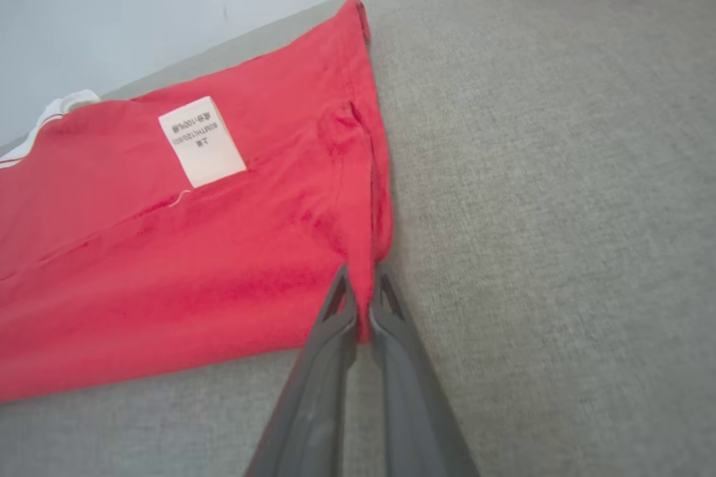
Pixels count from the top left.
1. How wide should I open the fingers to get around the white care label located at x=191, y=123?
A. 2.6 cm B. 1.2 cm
A
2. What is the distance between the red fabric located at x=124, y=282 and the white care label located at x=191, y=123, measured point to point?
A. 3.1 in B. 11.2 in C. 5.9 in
A
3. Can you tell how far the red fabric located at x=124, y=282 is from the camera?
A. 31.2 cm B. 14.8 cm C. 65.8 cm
B
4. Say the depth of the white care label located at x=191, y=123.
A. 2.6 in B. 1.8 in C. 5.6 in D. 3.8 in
C
